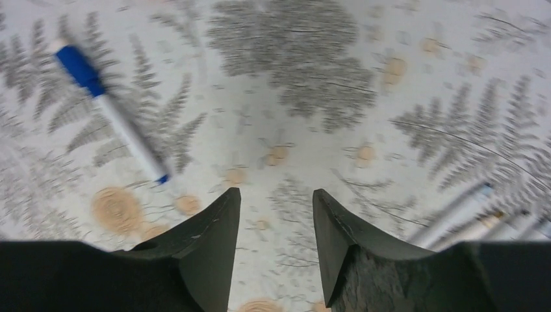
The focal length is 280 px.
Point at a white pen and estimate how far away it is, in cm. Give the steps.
Pixel: (73, 61)
Endpoints: (57, 39), (166, 180)
Apparent size = √((166 - 57)² + (180 - 39)²) = 178 px
Physical size ≈ 11.9 cm
Depth = focal length · physical size / apparent size = 280 · 11.9 / 178 = 18.7 cm
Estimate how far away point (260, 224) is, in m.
0.215
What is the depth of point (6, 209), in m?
0.220
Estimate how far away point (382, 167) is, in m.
0.201
